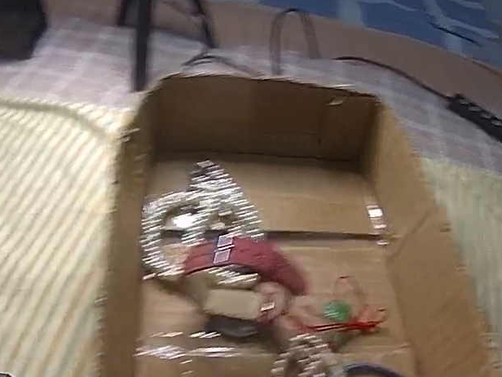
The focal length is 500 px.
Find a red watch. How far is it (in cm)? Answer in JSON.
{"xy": [237, 251], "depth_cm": 23.9}
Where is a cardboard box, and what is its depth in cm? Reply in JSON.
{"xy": [328, 167], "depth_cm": 36.5}
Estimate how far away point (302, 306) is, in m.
0.288
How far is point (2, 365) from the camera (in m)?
0.253
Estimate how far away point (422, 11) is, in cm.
67.3
